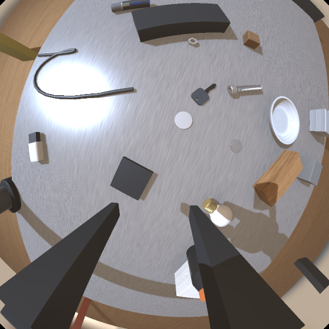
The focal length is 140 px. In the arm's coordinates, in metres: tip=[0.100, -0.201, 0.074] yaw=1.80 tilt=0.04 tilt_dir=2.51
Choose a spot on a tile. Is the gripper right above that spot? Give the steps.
Tile: at (131, 178)
Going straight down, the gripper lands at: (157, 180)
Error right in the picture ~ -0.036 m
Error up in the picture ~ 0.005 m
Picture right, in the arm's axes = (cos(yaw), sin(yaw)) = (cos(1.80), sin(1.80)) = (-0.227, 0.974)
Picture up, in the arm's axes = (-sin(yaw), cos(yaw)) = (-0.974, -0.227)
Move = error right * picture right + error up * picture up = -0.036 * (-0.227, 0.974) + 0.005 * (-0.974, -0.227) = (0.003, -0.036) m
Goal = tip + move = (0.100, -0.201) + (0.003, -0.036) = (0.103, -0.237) m
Distance to move = sqrt(0.003**2 + (-0.036)**2) = 0.036 m
Lined up (within 0.02 m)? 0.036 >= 0.02, so no
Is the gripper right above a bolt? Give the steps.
Bolt: at (243, 89)
Going straight down, the gripper lands at: (157, 180)
Error right in the picture ~ 0.125 m
Error up in the picture ~ 0.142 m
Picture right, in the arm's axes = (cos(yaw), sin(yaw)) = (cos(1.80), sin(1.80)) = (-0.227, 0.974)
Picture up, in the arm's axes = (-sin(yaw), cos(yaw)) = (-0.974, -0.227)
Move = error right * picture right + error up * picture up = 0.125 * (-0.227, 0.974) + 0.142 * (-0.974, -0.227) = (-0.167, 0.090) m
Goal = tip + move = (0.100, -0.201) + (-0.167, 0.090) = (-0.067, -0.111) m
Distance to move = sqrt((-0.167)**2 + 0.090**2) = 0.190 m
Lined up (within 0.02 m)? 0.190 >= 0.02, so no
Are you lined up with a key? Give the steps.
Key: at (202, 94)
Going straight down, the gripper lands at: (157, 180)
Error right in the picture ~ 0.062 m
Error up in the picture ~ 0.125 m
Picture right, in the arm's axes = (cos(yaw), sin(yaw)) = (cos(1.80), sin(1.80)) = (-0.227, 0.974)
Picture up, in the arm's axes = (-sin(yaw), cos(yaw)) = (-0.974, -0.227)
Move = error right * picture right + error up * picture up = 0.062 * (-0.227, 0.974) + 0.125 * (-0.974, -0.227) = (-0.136, 0.032) m
Goal = tip + move = (0.100, -0.201) + (-0.136, 0.032) = (-0.036, -0.169) m
Distance to move = sqrt((-0.136)**2 + 0.032**2) = 0.140 m
Lined up (within 0.02 m)? 0.140 >= 0.02, so no
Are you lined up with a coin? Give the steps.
Coin: at (183, 120)
Going straight down, the gripper lands at: (157, 180)
Error right in the picture ~ 0.036 m
Error up in the picture ~ 0.086 m
Picture right, in the arm's axes = (cos(yaw), sin(yaw)) = (cos(1.80), sin(1.80)) = (-0.227, 0.974)
Picture up, in the arm's axes = (-sin(yaw), cos(yaw)) = (-0.974, -0.227)
Move = error right * picture right + error up * picture up = 0.036 * (-0.227, 0.974) + 0.086 * (-0.974, -0.227) = (-0.092, 0.016) m
Goal = tip + move = (0.100, -0.201) + (-0.092, 0.016) = (0.008, -0.185) m
Distance to move = sqrt((-0.092)**2 + 0.016**2) = 0.093 m
Lined up (within 0.02 m)? 0.093 >= 0.02, so no
